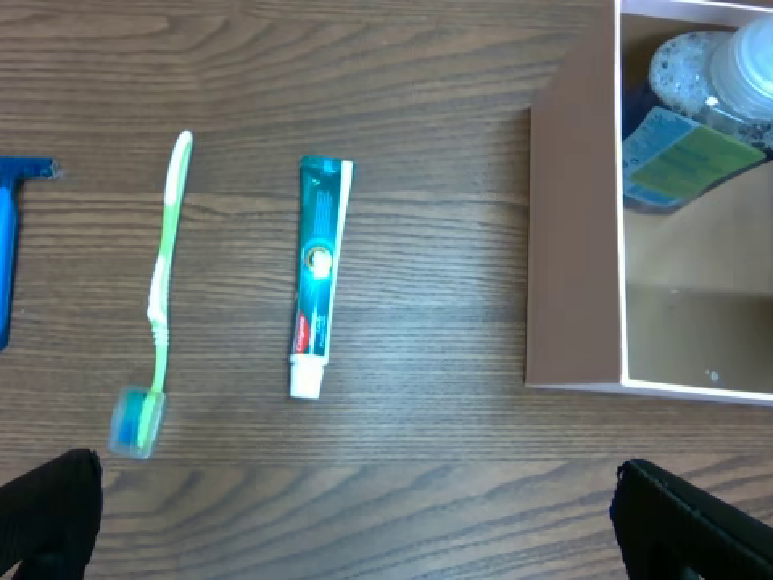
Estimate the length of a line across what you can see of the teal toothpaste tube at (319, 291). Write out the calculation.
Actual size: about 14.3 cm
Opposite edges: (314, 399), (326, 159)
Size in the image = sqrt((326 - 314)^2 + (399 - 159)^2) = 240 px
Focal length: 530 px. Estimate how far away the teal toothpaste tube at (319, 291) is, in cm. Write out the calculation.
Depth = focal length * actual size / size in the image = 530 * 14.3 / 240 = 31.6 cm
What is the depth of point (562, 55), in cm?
35.4
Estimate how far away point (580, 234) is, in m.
0.261
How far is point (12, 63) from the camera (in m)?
0.324
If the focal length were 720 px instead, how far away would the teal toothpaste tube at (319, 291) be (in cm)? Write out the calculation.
Depth = focal length * actual size / size in the image = 720 * 14.3 / 240 = 42.9 cm
